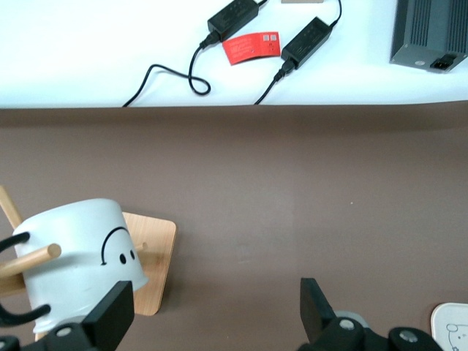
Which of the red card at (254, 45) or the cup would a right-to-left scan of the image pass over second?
The cup
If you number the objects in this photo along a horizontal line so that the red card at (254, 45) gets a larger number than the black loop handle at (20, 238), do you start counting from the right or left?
Left
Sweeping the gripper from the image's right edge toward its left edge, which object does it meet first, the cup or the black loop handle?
The cup
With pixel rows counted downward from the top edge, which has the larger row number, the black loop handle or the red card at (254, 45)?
The black loop handle
